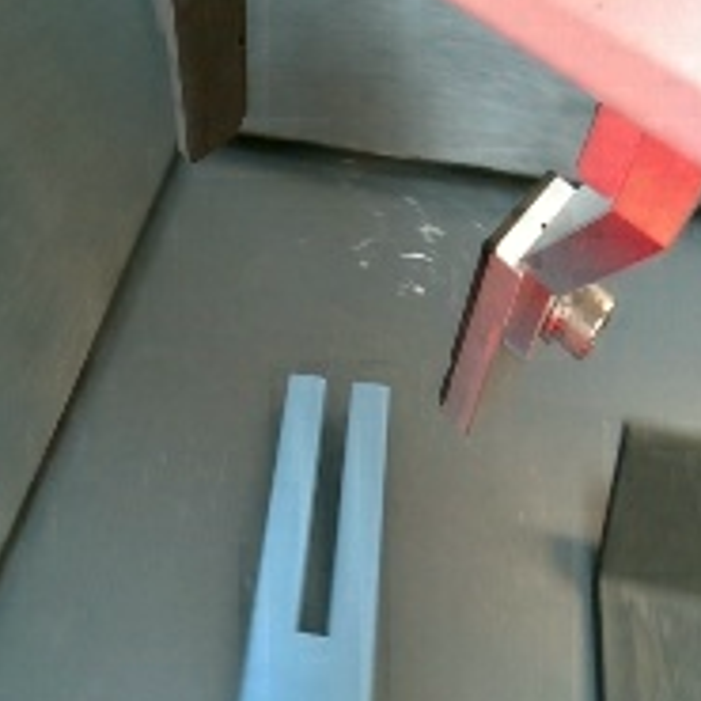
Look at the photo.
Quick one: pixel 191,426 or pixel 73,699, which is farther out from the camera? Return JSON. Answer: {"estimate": "pixel 191,426"}
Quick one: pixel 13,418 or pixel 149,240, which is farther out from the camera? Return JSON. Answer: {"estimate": "pixel 149,240"}
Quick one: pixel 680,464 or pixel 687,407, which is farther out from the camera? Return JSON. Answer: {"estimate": "pixel 687,407"}
